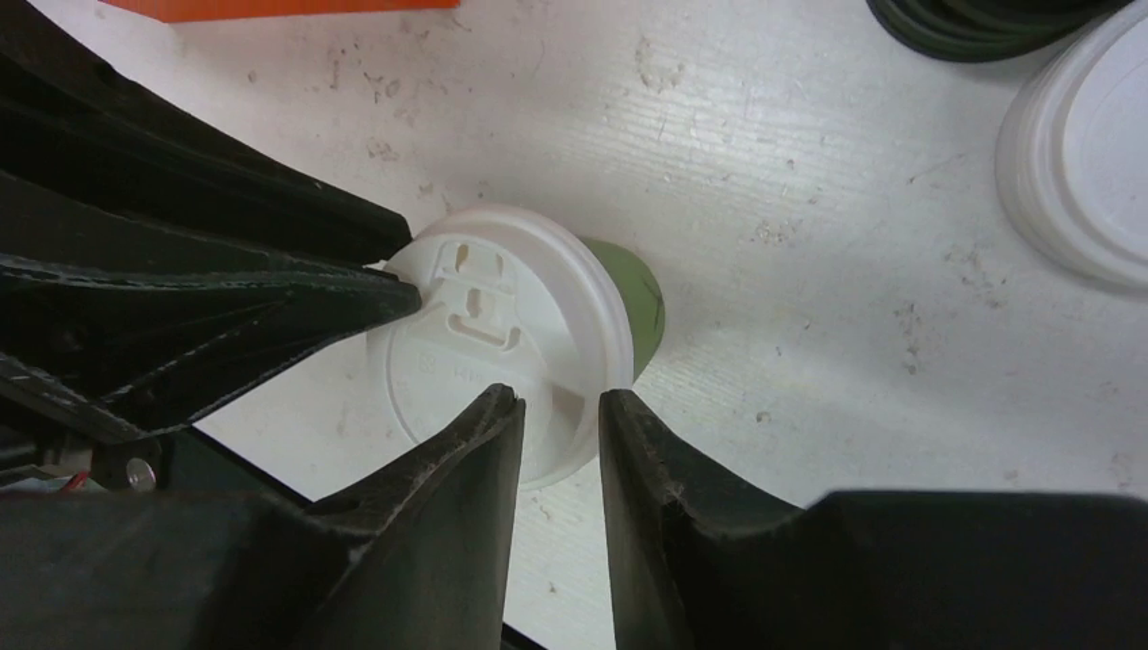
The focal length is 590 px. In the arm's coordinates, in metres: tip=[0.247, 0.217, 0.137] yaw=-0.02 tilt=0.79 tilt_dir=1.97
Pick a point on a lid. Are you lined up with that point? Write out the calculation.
Lid: pixel (488, 318)
Going straight down, the gripper lands at: (573, 385)
Error right in the image ≈ -0.026 m
Error up in the image ≈ 0.016 m
Image right, in the arm's axes = (cos(yaw), sin(yaw)) = (cos(-0.02), sin(-0.02)) = (1.000, -0.020)
Image up, in the arm's axes = (-sin(yaw), cos(yaw)) = (0.020, 1.000)
Move = error right × image right + error up × image up = -0.026 × (1.000, -0.020) + 0.016 × (0.020, 1.000) = (-0.026, 0.017) m
Goal = tip + move = (0.247, 0.217) + (-0.026, 0.017) = (0.221, 0.234) m
Length of the move = √((-0.026)² + 0.017²) = 0.031 m
Lined up (within 0.02 m)? 0.031 ≥ 0.02, so no
